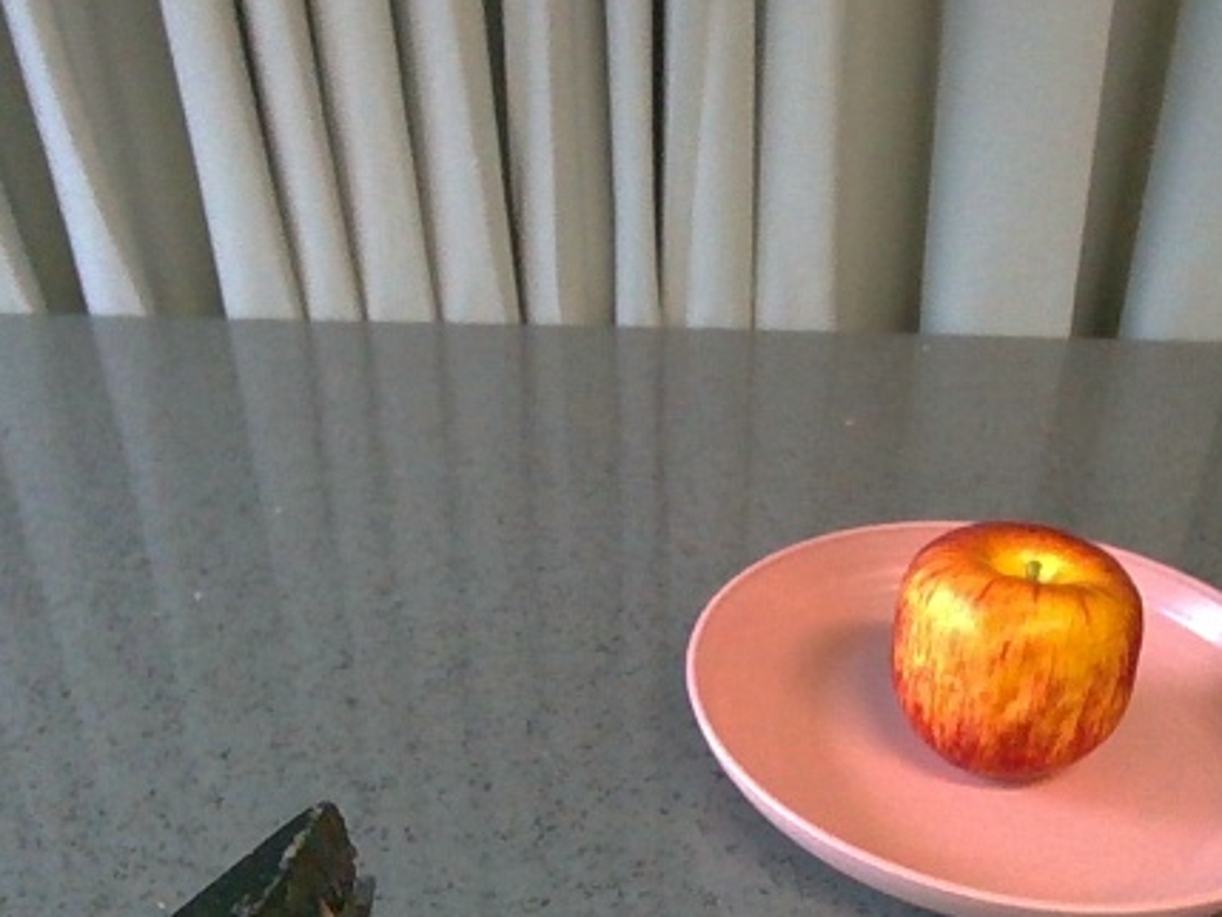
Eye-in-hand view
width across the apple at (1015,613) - 6.6 centimeters
